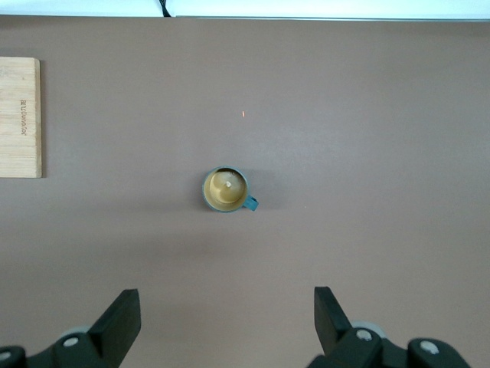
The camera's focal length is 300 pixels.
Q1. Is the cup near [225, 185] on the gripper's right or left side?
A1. left

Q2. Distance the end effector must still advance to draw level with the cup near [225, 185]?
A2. 0.43 meters

